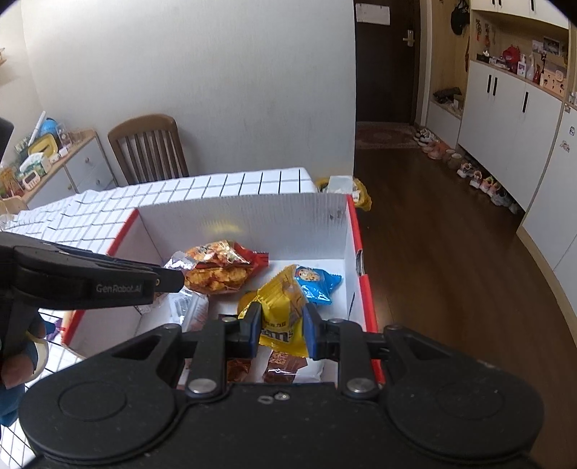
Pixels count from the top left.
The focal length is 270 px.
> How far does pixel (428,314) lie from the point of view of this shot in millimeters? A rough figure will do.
Measured from the camera, pixel (428,314) is 1044 millimetres away.
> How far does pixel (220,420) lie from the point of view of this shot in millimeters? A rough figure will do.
Measured from the camera, pixel (220,420) is 46 millimetres away.
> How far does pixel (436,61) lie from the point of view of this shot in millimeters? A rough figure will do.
Measured from the camera, pixel (436,61) is 1848 millimetres away.
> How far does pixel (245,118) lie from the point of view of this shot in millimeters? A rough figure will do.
Measured from the camera, pixel (245,118) is 1095 millimetres away.
